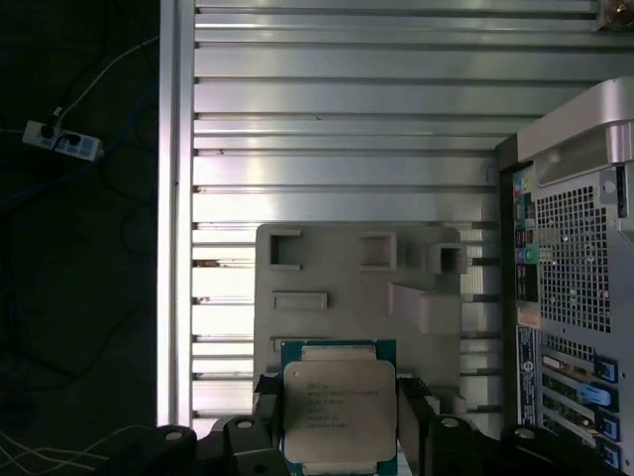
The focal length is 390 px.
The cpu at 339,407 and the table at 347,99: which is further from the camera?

The table.

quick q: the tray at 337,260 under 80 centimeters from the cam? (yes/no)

Yes.

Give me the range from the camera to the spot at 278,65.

42.7 centimeters.

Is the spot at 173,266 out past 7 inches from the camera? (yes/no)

Yes.

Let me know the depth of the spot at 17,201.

119.9 centimeters.

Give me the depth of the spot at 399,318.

41.4 centimeters.

